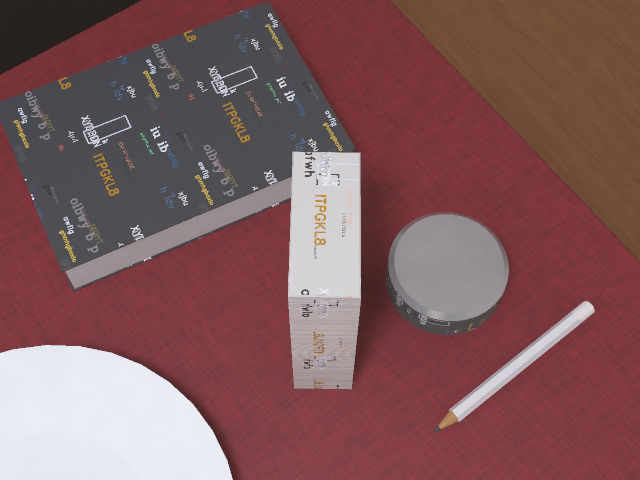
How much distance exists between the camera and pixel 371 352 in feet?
2.23

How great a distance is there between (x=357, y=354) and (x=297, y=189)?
17.2cm

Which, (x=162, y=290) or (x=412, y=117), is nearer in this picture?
(x=162, y=290)

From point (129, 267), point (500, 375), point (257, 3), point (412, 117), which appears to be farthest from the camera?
point (257, 3)

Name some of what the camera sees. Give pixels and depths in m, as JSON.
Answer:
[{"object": "box", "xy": [324, 268], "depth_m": 0.532}, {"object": "pencil", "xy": [516, 365], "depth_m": 0.666}]

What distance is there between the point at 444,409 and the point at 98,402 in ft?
0.78

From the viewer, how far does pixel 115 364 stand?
2.144 feet

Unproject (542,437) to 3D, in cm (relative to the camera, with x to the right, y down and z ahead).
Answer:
(15.1, 13.4, 65.4)

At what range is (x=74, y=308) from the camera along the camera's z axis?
695 millimetres

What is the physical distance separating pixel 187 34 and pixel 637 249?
90.2cm

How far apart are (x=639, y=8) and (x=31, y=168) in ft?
4.09

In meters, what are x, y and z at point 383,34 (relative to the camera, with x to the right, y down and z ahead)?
(0.053, -0.173, 0.808)

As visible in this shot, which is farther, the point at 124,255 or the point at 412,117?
the point at 412,117

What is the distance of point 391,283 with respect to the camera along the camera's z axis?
26.54 inches

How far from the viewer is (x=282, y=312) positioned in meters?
0.69

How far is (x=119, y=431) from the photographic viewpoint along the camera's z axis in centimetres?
64.7

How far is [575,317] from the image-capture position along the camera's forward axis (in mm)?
683

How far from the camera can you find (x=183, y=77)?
2.443 feet
